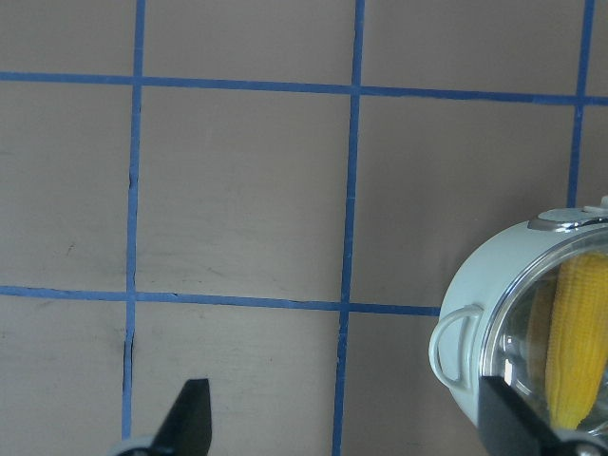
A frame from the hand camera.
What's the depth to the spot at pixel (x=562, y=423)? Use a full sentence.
The range from the camera to the spot at pixel (x=562, y=423) is 418 millimetres.
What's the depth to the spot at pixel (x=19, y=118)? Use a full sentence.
The range from the camera to the spot at pixel (x=19, y=118) is 487 millimetres.
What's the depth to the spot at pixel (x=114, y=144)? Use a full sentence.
The range from the camera to the spot at pixel (x=114, y=144) is 487 millimetres.
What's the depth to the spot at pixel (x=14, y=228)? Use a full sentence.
The range from the camera to the spot at pixel (x=14, y=228) is 492 millimetres.
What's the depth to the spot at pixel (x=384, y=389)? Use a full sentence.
The range from the camera to the spot at pixel (x=384, y=389) is 493 millimetres.
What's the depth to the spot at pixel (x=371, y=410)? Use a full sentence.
The range from the camera to the spot at pixel (x=371, y=410) is 494 millimetres.
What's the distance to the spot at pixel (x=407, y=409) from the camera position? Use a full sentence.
From the lens, the spot at pixel (x=407, y=409) is about 494 millimetres away.
